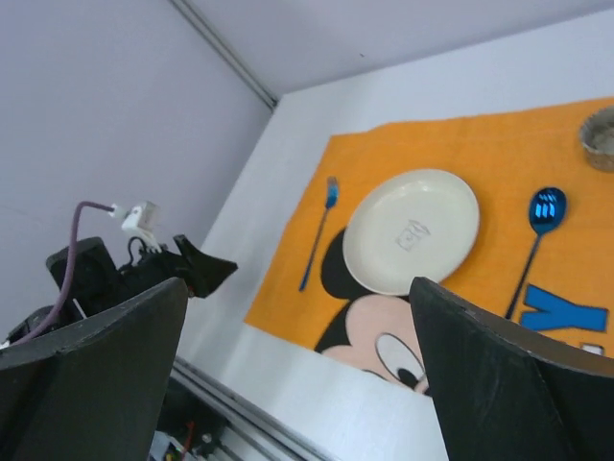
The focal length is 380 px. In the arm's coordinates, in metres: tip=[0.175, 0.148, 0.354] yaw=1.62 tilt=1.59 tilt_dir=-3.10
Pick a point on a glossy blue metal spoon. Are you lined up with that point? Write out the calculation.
Glossy blue metal spoon: pixel (549, 202)
Spot straight below the gripper: (506, 441)
Offset right in the image ≈ 0.129 m
Offset up in the image ≈ 0.223 m
Image right, in the arm's axes = (cos(yaw), sin(yaw)) = (cos(1.62), sin(1.62)) = (-0.049, 0.999)
Image up, in the arm's axes = (-sin(yaw), cos(yaw)) = (-0.999, -0.049)
Move = offset right · image right + offset up · image up = 0.129 · (-0.049, 0.999) + 0.223 · (-0.999, -0.049) = (-0.229, 0.118) m
Goal = tip + move = (0.175, 0.148) + (-0.229, 0.118) = (-0.054, 0.266) m
Length of the move = √((-0.229)² + 0.118²) = 0.258 m
Lined up (within 0.02 m)? 0.258 ≥ 0.02, so no
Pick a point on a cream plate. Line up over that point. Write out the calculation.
Cream plate: pixel (413, 230)
Spot straight below the gripper: (506, 441)
Offset right in the image ≈ -0.034 m
Offset up in the image ≈ 0.277 m
Image right, in the arm's axes = (cos(yaw), sin(yaw)) = (cos(1.62), sin(1.62)) = (-0.049, 0.999)
Image up, in the arm's axes = (-sin(yaw), cos(yaw)) = (-0.999, -0.049)
Move = offset right · image right + offset up · image up = -0.034 · (-0.049, 0.999) + 0.277 · (-0.999, -0.049) = (-0.275, -0.048) m
Goal = tip + move = (0.175, 0.148) + (-0.275, -0.048) = (-0.100, 0.100) m
Length of the move = √((-0.275)² + (-0.048)²) = 0.279 m
Lined up before the move (within 0.02 m)? 0.279 ≥ 0.02, so no
